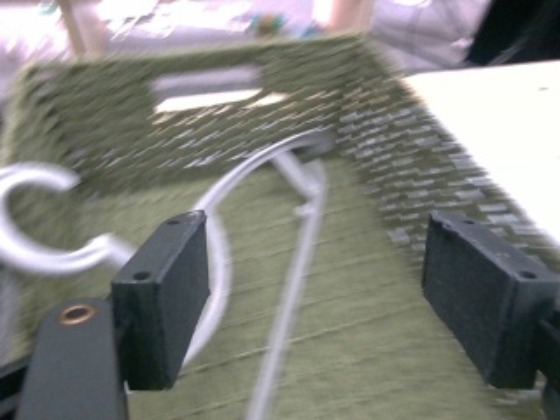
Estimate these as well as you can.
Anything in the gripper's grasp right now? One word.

Nothing

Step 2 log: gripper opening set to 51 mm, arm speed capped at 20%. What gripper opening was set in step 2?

51 mm

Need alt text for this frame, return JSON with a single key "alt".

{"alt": "Wrist camera view of two dark gripper fingers above a green woven basket with white plastic hangers inside"}

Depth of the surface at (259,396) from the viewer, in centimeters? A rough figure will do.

Maybe 23 centimetres.

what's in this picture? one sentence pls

A blurry view past two dark gripper fingers into a green woven basket that holds white, hanger-like plastic pieces.

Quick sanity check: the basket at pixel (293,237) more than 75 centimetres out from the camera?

nope

